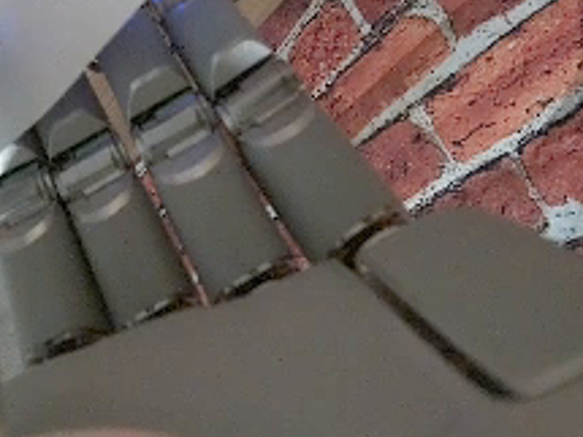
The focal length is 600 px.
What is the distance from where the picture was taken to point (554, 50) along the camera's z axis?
492 mm

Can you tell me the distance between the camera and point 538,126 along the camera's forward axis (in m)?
0.506

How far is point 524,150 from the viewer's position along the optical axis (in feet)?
1.686

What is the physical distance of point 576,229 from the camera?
0.500 m

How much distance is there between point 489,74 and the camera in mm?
519
